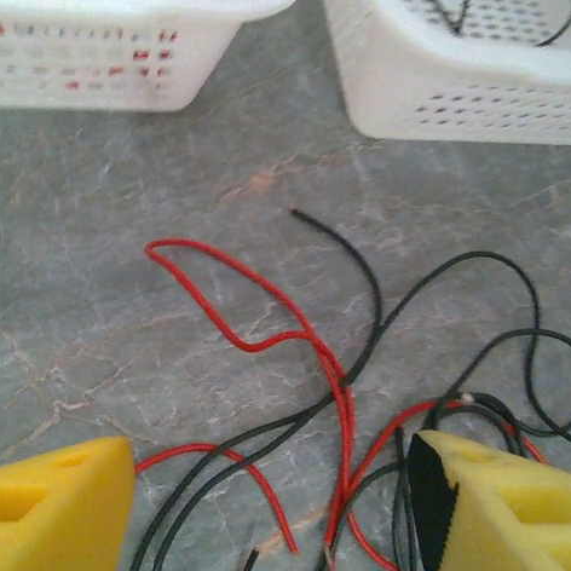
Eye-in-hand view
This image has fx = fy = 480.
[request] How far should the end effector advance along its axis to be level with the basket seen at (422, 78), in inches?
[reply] 6.3 in.
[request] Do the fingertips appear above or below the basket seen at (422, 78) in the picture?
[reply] Below.
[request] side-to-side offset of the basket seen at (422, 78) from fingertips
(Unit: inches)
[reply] Right: 2.7 in.
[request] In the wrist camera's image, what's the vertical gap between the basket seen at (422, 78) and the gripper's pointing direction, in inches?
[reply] Up: 2.4 in.
